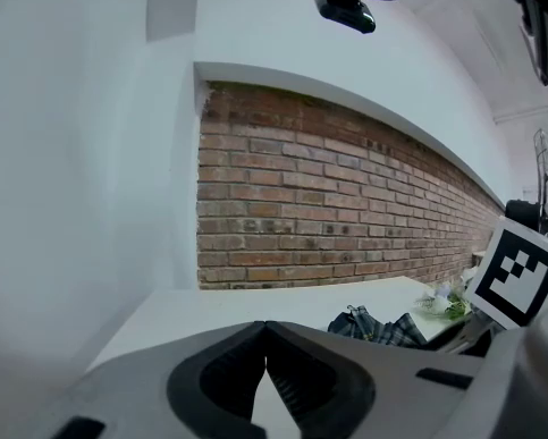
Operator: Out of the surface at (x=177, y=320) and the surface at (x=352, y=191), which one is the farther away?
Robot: From the camera's viewpoint, the farther of the surface at (x=177, y=320) and the surface at (x=352, y=191) is the surface at (x=352, y=191).
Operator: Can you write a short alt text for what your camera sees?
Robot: A wide-angle view past a dark gripper shows a white table with a dark plaid item in front of an exposed brick wall.
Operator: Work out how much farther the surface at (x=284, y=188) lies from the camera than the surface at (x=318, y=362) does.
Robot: The distance from the camera to the surface at (x=284, y=188) minus the distance to the surface at (x=318, y=362) comes out to 58.1 centimeters.
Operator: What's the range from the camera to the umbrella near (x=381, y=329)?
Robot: The umbrella near (x=381, y=329) appears at a camera distance of 16.0 centimeters.
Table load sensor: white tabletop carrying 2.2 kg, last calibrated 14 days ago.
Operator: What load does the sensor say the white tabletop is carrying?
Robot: 2.2 kg
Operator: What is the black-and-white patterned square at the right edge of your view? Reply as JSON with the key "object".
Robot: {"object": "fiducial marker"}
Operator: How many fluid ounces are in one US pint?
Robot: 16 fluid ounces
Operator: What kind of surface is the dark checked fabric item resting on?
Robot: A white tabletop
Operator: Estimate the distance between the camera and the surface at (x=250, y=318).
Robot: The surface at (x=250, y=318) lies at roughly 27.8 centimeters from the camera.
